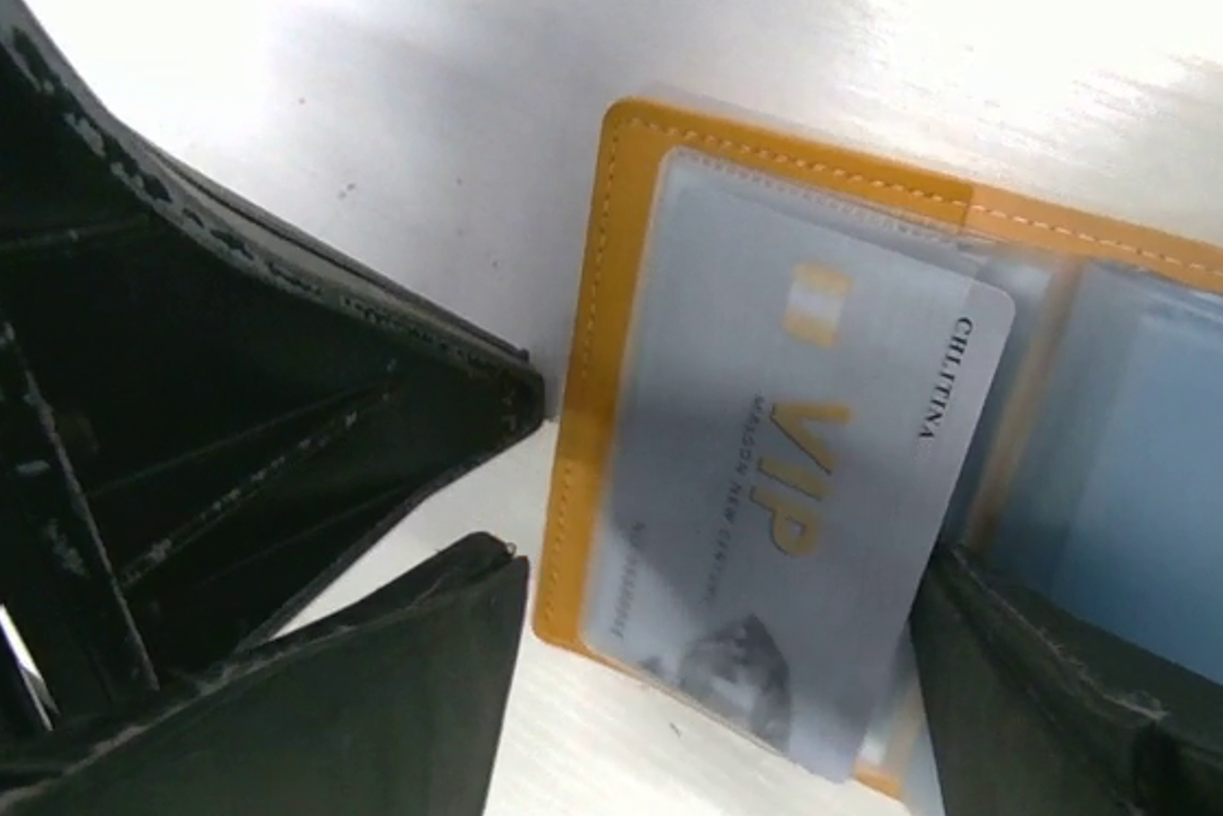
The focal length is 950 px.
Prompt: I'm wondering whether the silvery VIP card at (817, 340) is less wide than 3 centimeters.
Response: no

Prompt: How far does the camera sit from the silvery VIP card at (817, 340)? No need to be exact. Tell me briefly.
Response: The distance between the lens and the silvery VIP card at (817, 340) is 14 centimeters.

